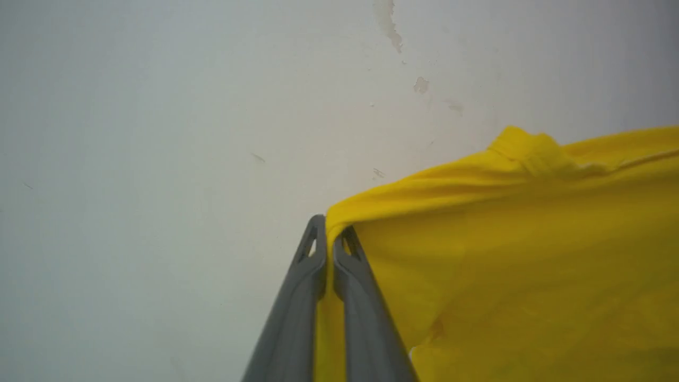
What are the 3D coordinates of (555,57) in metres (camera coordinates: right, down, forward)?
(0.320, -0.186, 0.365)

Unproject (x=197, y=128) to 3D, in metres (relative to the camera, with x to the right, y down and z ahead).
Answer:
(-0.180, -0.072, 0.334)

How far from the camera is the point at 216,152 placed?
0.34 m

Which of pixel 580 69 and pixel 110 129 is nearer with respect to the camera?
pixel 110 129

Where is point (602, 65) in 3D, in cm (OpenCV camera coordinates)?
(40.9, -18.3, 37.5)

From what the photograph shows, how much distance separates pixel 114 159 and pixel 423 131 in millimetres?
414

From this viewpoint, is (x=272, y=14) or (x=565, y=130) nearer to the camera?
(x=272, y=14)

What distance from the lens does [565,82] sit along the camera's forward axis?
0.37 m

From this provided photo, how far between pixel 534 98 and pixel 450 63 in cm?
14.1

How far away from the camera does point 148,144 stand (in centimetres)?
32.9

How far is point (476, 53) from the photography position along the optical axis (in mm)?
362

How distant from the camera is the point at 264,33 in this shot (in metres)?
0.33

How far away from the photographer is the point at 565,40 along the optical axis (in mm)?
361

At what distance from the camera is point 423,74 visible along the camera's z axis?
0.36 meters

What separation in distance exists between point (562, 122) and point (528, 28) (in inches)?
5.78

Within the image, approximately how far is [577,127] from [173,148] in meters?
0.58

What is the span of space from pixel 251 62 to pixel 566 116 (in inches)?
18.20

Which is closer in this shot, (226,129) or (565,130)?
(226,129)

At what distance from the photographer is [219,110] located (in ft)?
1.10

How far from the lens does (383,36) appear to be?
13.68 inches

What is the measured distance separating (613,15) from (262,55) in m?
0.54
